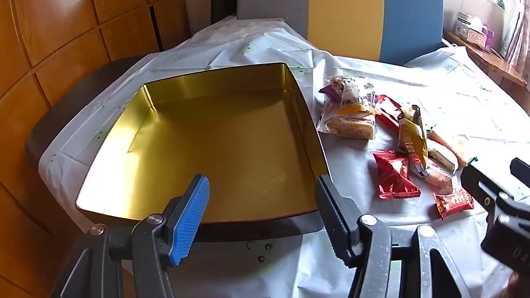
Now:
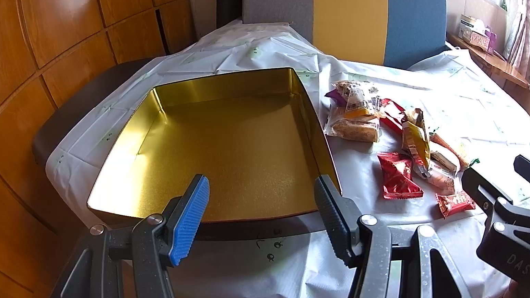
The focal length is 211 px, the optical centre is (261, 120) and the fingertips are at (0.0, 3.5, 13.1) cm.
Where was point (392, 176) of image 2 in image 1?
[388, 175]
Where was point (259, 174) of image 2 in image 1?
[251, 172]
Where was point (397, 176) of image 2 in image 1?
[393, 175]
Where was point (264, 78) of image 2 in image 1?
[256, 74]
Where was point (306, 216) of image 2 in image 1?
[302, 216]
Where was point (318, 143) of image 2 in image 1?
[311, 141]
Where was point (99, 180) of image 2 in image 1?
[87, 180]
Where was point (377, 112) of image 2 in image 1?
[372, 109]
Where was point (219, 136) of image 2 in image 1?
[210, 133]
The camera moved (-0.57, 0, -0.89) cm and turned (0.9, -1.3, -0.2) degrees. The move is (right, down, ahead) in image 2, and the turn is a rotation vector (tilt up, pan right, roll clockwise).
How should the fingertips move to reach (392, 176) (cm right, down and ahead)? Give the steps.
Match in image 1: (388, 175)
Lens distortion: too large to triangulate
Estimated depth ≈ 20.2 cm
Right of the camera ≈ 15.1 cm
Down from the camera ≈ 6.3 cm
From the fingertips = (right, down, depth) - fingertips = (15.1, 6.3, 20.2) - (0.0, 3.5, 13.1) = (15.1, 2.8, 7.1) cm
Between the fingers? no
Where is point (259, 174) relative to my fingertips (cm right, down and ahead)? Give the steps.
Match in image 1: (251, 172)
Lens distortion: small
Corrected for the turn = (251, 172) rotated by (-0.9, 1.3, 0.2) degrees = (256, 175)
Shift in x = 256 - 259 = -3 px, too small to triangulate
Estimated depth ≈ 25.3 cm
Right of the camera = (x - centre x) × depth / focal length = (259 - 261) × 25.3 / 211 = -0.2 cm
Down from the camera = (y - centre y) × depth / focal length = (174 - 120) × 25.3 / 211 = 6.5 cm
From the fingertips = (right, down, depth) - fingertips = (-0.2, 6.5, 25.3) - (0.0, 3.5, 13.1) = (-0.2, 3.0, 12.2) cm
Between the fingers? no
